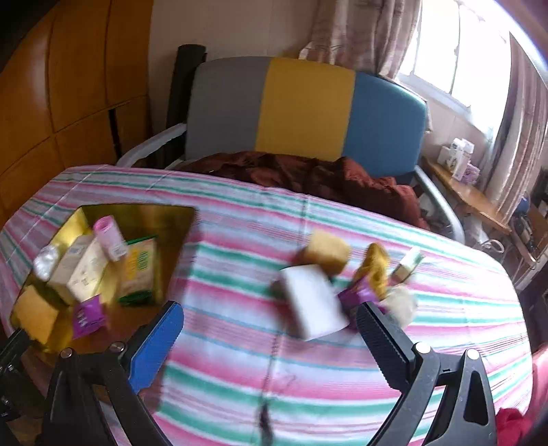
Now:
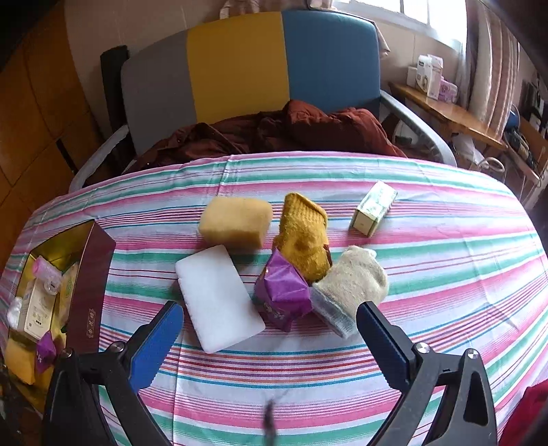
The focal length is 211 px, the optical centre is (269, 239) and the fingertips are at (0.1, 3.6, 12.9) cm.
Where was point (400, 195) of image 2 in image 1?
[424, 259]
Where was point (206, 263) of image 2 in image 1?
[308, 275]
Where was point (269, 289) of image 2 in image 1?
[358, 300]
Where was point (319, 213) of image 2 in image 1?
[386, 259]
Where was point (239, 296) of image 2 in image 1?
[332, 303]
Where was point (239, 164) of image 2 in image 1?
[316, 206]
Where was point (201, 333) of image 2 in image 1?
[305, 325]
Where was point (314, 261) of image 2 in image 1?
[380, 288]
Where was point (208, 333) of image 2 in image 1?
[310, 325]
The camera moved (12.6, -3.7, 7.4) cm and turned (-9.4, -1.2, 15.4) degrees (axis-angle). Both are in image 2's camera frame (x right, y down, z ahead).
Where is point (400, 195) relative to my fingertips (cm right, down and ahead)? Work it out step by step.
Match in image 1: (424, 259)
Lens distortion: too large to triangulate
Depth by eye ≈ 27.0 cm
Right of the camera ≈ 19.9 cm
Down from the camera ≈ -6.7 cm
Offset = (right, down, depth) - fingertips = (19.9, -6.7, 27.0) - (0.1, 3.6, 12.9) = (19.8, -10.3, 14.1) cm
Is that point where the fingertips would close? no
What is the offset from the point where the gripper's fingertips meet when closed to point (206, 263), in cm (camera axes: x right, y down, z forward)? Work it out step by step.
Match in image 1: (308, 275)
Lens distortion: small
Corrected for the turn = (308, 275) rotated by (9.4, 1.2, -15.4) degrees = (316, 228)
Disparity in x = 316 - 206 = 110 px
Pixels from centre = 316 - 269 = 47 px
Depth = (focal length · move right - pixels from centre · move ahead) / disparity = (211 · 12.6 - 47 · 7.4) / 110 = (2658.6 - 347.8) / 110 = 2310.8 / 110 = 21.0 cm
Right of the camera ≈ -6.6 cm
Down from the camera ≈ 2.5 cm
Offset = (right, down, depth) - fingertips = (-6.6, 2.5, 21.0) - (0.1, 3.6, 12.9) = (-6.7, -1.1, 8.1) cm
Is that point where the fingertips would close? no
